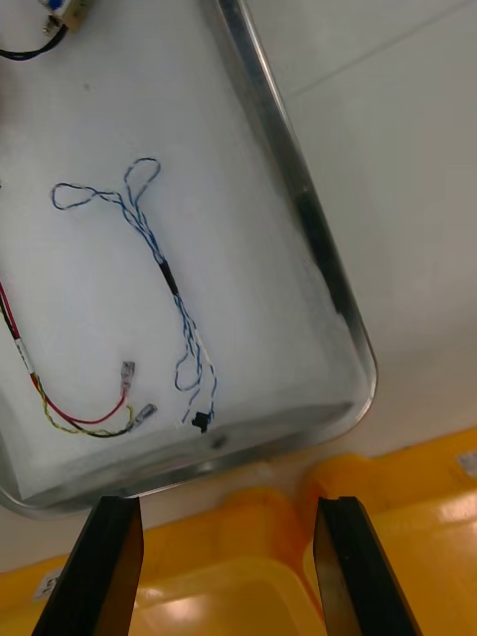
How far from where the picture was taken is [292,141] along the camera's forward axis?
0.597ft

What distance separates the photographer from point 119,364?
245 millimetres

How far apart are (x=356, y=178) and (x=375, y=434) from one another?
15.4cm

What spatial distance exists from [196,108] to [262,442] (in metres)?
0.184

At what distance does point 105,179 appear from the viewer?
0.219 m

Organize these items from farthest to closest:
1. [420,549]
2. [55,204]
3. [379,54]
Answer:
[420,549]
[55,204]
[379,54]

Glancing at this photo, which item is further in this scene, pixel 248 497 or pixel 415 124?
pixel 248 497

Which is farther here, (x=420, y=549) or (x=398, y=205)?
(x=420, y=549)

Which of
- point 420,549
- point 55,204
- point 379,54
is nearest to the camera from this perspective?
point 379,54

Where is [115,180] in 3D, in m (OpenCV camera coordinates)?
(-0.064, -0.077, 0.218)

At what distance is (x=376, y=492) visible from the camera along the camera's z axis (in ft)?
0.690

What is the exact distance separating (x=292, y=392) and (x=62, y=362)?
0.147 meters

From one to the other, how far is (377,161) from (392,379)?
0.124m

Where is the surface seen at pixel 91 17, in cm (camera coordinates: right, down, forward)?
(-7.1, -15.5, 19.9)

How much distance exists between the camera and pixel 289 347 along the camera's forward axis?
228 mm

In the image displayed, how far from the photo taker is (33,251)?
0.236 m

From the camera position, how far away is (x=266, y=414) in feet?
0.762

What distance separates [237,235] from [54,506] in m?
0.206

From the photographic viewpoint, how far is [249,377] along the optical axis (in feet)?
0.770

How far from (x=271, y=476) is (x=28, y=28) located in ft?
0.974

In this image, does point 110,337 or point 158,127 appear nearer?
point 158,127

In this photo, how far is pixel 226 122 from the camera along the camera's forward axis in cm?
20.4

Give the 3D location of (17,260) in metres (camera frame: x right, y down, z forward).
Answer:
(-0.130, -0.035, 0.238)
